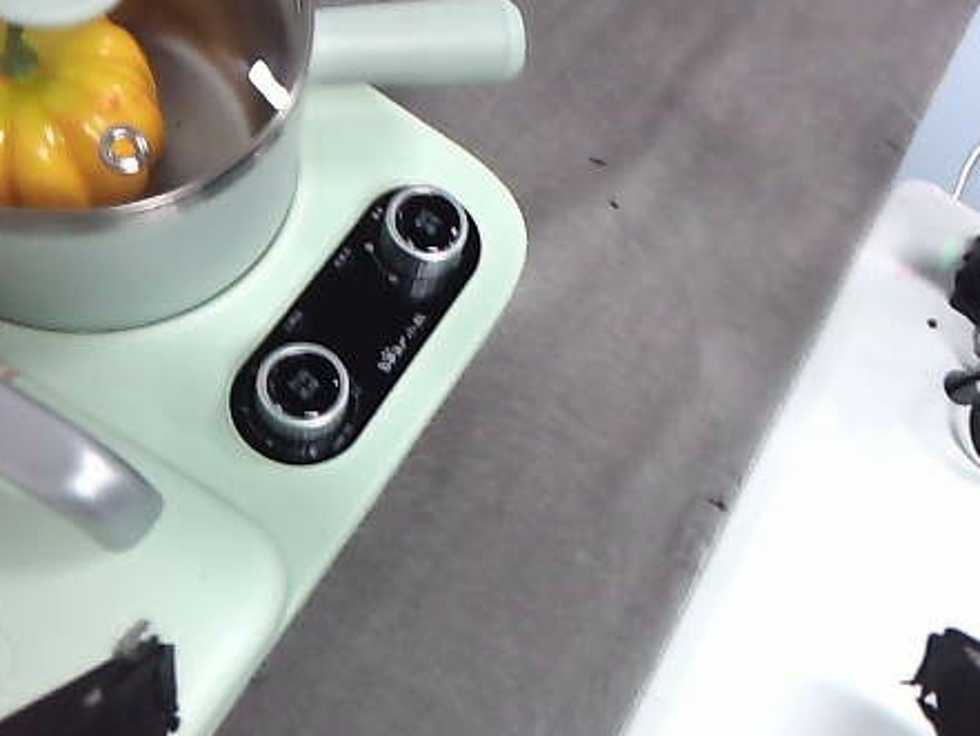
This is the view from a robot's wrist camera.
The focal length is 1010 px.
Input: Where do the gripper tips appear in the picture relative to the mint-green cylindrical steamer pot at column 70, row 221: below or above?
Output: In the picture, the gripper tips are below the mint-green cylindrical steamer pot at column 70, row 221.
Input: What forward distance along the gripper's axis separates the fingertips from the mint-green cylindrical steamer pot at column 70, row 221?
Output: 18.8 cm ahead.
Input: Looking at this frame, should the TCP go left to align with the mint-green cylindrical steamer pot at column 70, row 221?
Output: Yes.
